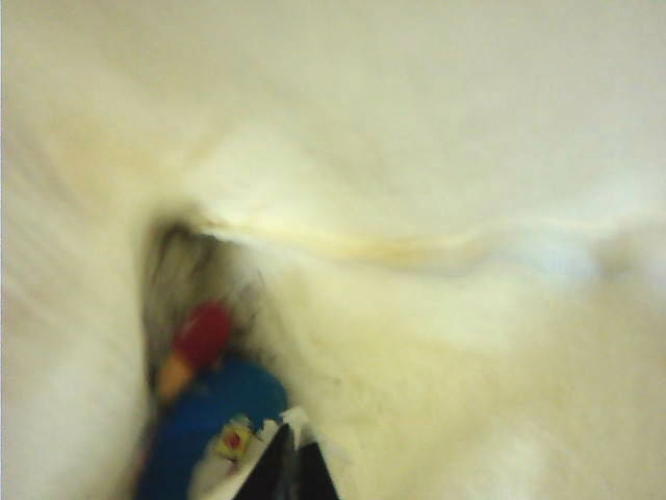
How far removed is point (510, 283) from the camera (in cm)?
27.3

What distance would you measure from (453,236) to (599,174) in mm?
89

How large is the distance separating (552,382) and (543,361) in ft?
0.036

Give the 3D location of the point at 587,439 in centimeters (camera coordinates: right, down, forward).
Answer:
(12.5, 9.6, 24.0)

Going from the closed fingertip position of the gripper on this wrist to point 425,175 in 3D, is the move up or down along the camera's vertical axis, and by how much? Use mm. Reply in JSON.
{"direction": "up", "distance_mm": 82}

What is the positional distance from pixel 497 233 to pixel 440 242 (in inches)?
1.31

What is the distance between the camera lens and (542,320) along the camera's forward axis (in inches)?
10.33

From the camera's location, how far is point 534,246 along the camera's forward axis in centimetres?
27.4

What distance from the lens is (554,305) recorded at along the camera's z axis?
10.37 inches

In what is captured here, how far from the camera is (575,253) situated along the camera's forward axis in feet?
0.879

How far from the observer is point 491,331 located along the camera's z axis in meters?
0.267

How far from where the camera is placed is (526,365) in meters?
0.257

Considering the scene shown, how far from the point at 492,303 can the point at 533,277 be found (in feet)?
0.089

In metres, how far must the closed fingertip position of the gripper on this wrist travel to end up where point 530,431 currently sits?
0.192

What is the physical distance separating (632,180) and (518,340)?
0.111 m

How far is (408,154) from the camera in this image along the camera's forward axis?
11.52 inches

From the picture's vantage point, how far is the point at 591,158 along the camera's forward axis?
0.275 meters

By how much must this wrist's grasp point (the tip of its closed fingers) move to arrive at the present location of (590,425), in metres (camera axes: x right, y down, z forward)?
(0.137, 0.053, 0.146)

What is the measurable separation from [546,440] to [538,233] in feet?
0.366

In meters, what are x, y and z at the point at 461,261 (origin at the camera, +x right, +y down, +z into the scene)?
(0.073, 0.008, 0.281)

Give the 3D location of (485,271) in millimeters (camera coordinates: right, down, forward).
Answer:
(86, 13, 278)
